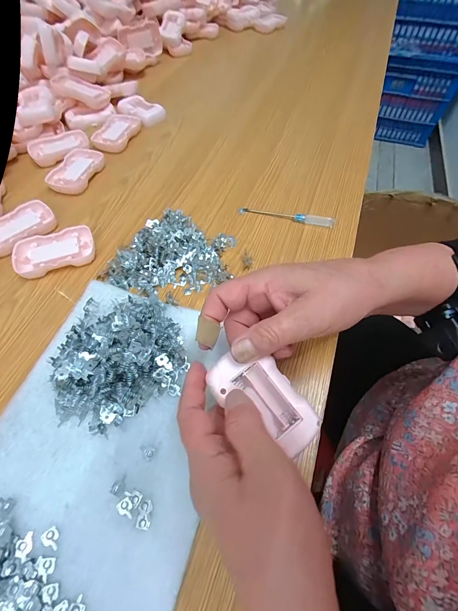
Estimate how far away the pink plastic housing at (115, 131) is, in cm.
48.2
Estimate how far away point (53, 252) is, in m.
0.33
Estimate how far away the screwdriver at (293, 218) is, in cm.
38.5
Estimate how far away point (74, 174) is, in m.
0.42
